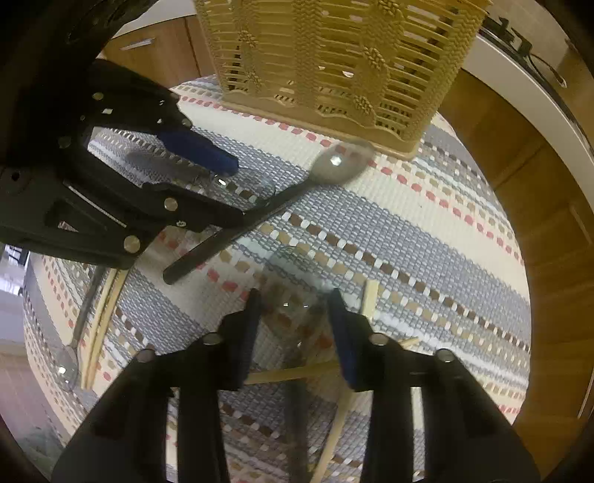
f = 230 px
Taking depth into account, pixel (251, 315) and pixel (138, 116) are 131 mm apart.
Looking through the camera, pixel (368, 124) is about 145 mm away.
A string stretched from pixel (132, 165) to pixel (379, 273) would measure 230 mm.
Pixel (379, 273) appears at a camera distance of 134 mm.
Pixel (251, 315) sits 104 mm from the camera.
